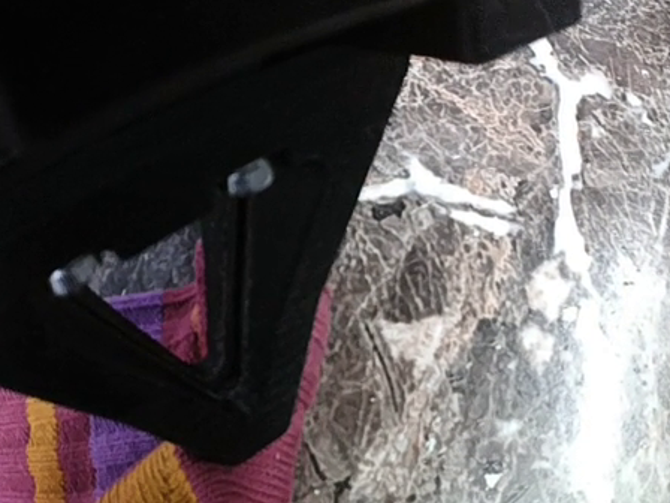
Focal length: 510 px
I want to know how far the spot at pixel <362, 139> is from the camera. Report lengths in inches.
Approximately 2.4 inches
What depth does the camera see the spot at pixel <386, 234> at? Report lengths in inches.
Approximately 5.0 inches
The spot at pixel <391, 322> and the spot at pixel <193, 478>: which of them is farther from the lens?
The spot at pixel <391, 322>
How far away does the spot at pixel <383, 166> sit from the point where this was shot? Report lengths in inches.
Approximately 5.3 inches
